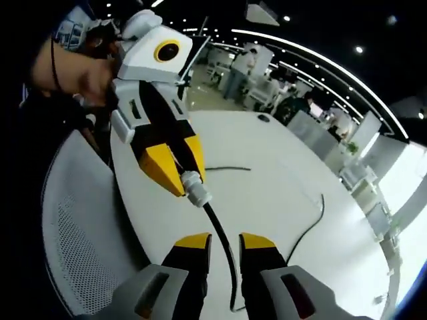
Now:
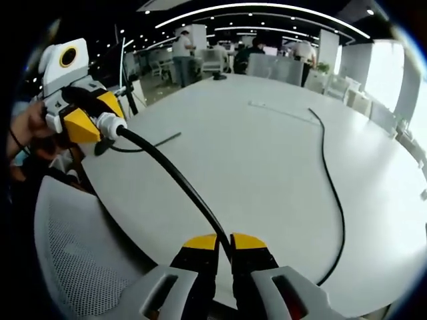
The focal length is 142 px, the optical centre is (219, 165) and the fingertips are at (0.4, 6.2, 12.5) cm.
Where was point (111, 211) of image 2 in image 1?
[123, 198]
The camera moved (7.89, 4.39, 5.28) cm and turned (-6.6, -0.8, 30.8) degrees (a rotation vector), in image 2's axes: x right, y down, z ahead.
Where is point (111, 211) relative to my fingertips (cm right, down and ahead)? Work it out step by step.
Match in image 1: (123, 198)
Lens distortion: too large to triangulate
Depth by eye ≈ 22.8 cm
Right of the camera ≈ -23.5 cm
Down from the camera ≈ 9.9 cm
Offset = (right, down, depth) - fingertips = (-23.5, 9.9, 22.8) - (0.4, 6.2, 12.5) = (-23.9, 3.7, 10.3) cm
Between the fingers? no
